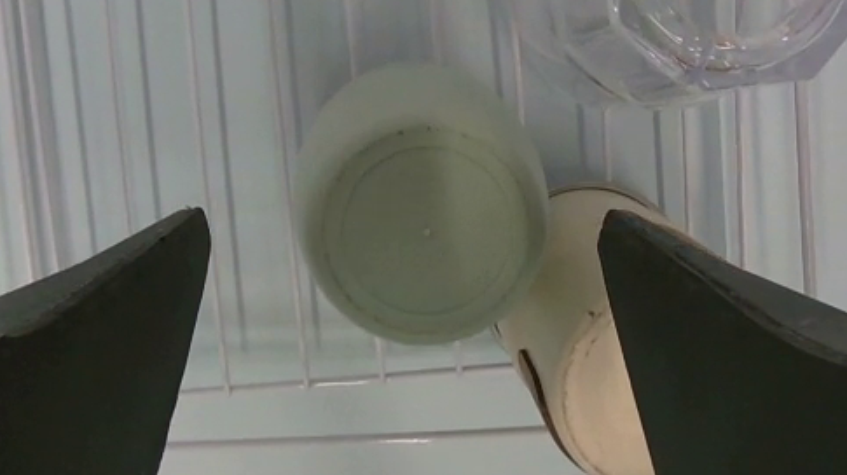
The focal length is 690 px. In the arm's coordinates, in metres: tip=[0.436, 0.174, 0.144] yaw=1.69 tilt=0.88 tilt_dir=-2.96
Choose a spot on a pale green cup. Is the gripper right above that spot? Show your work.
Pale green cup: pixel (421, 189)
Going straight down, the gripper lands at: (402, 226)
Offset right in the picture ≈ 0.005 m
Offset up in the picture ≈ 0.007 m
Picture right, in the arm's axes = (cos(yaw), sin(yaw)) = (cos(1.69), sin(1.69)) = (-0.119, 0.993)
Picture up, in the arm's axes = (-sin(yaw), cos(yaw)) = (-0.993, -0.119)
Move = offset right · picture right + offset up · picture up = 0.005 · (-0.119, 0.993) + 0.007 · (-0.993, -0.119) = (-0.008, 0.004) m
Target = tip + move = (0.436, 0.174) + (-0.008, 0.004) = (0.428, 0.178) m
Length of the move = √((-0.008)² + 0.004²) = 0.009 m
Lined up (within 0.02 m)? 0.009 < 0.02, so yes
